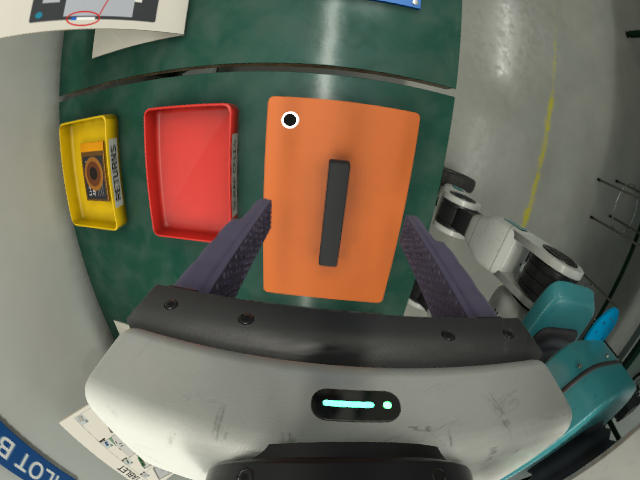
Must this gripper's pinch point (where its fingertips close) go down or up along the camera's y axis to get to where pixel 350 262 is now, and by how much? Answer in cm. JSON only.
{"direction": "down", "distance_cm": 4.2}

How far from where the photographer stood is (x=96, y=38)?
0.744 feet

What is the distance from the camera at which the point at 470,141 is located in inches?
40.41

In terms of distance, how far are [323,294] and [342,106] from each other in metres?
0.234

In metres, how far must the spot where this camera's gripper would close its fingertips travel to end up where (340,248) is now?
0.125

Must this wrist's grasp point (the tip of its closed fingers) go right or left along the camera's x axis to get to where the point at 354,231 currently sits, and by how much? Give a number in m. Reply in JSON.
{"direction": "right", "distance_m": 0.027}

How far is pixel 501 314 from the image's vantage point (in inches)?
18.51

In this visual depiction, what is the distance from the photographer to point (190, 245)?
1.206 ft

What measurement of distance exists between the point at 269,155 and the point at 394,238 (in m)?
0.174

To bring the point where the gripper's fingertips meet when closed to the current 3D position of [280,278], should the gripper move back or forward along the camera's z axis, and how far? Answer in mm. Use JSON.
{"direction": "forward", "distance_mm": 145}

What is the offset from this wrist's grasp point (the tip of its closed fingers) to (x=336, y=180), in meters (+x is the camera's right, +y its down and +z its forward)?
(0.003, -0.046, 0.064)

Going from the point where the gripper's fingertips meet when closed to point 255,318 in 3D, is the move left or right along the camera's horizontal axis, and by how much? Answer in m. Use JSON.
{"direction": "left", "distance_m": 0.031}

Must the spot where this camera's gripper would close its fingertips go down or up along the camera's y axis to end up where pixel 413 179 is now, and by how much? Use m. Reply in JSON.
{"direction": "up", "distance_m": 0.059}

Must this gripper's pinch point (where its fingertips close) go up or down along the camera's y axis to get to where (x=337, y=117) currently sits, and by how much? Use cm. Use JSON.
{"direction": "up", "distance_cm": 11.3}

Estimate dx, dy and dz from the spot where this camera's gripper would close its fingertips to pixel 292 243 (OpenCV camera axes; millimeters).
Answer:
(-47, 19, 122)

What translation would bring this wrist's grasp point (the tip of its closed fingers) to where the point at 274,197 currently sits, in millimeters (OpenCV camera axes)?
(-65, -34, 98)

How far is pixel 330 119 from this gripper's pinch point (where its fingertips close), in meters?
0.125

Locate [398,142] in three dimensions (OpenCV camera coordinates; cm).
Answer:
(8.4, -10.4, 27.2)

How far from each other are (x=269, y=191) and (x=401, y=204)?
0.151 metres

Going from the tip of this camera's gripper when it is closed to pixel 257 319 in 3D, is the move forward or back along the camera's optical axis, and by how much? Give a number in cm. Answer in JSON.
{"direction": "back", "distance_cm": 13.5}
